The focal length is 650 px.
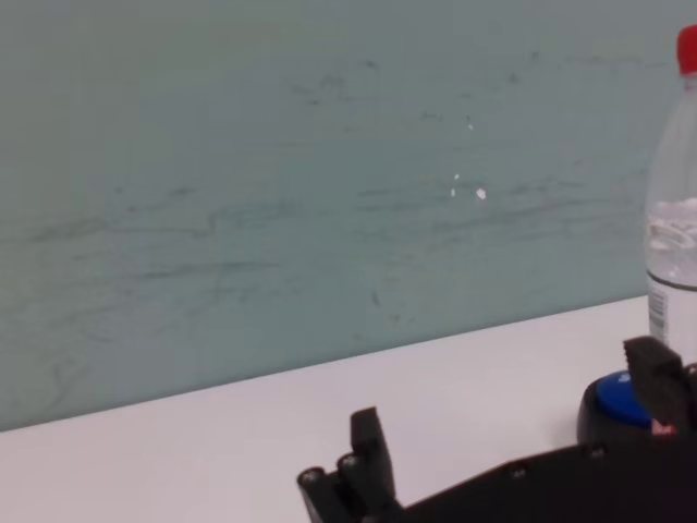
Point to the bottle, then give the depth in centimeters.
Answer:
(675,207), 26.2 centimeters

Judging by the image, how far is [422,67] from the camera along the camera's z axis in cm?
52.9

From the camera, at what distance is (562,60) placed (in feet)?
1.84

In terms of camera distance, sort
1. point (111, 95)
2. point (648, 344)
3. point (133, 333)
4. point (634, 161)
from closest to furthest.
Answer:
point (648, 344), point (111, 95), point (133, 333), point (634, 161)

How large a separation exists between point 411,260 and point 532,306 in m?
0.13

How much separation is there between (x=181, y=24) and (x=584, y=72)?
33.5cm

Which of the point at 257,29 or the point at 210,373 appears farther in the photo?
the point at 210,373

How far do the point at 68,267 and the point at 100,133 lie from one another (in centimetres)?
10.3

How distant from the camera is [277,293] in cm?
54.1

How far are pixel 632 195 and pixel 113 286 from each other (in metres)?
0.46

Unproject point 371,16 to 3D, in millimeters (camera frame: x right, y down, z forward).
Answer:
(12, -198, 509)

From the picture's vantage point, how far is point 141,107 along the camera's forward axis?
0.48m

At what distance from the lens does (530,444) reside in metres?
0.40

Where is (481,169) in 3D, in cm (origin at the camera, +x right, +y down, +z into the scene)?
(10.8, -9.0, 56.4)

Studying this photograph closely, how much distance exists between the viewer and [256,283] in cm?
53.5

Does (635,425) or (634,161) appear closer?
(635,425)

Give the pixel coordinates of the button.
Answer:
(614, 398)

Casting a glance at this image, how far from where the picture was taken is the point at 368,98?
1.719 ft

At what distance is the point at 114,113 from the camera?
1.568ft
